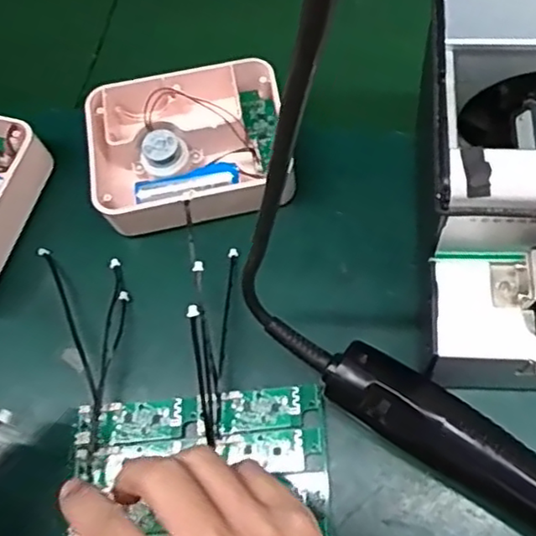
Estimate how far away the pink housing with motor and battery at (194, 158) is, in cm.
43.4
